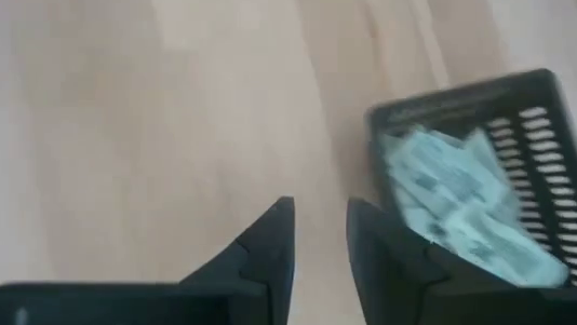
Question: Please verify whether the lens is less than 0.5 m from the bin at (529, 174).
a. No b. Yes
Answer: b

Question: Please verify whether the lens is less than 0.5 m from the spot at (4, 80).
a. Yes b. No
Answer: a

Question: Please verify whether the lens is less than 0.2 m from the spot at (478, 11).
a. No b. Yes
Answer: a

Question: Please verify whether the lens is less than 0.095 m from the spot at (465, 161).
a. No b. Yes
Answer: a

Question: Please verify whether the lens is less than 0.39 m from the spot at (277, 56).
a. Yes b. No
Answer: a

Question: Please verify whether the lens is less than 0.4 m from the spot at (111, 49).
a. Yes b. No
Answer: a

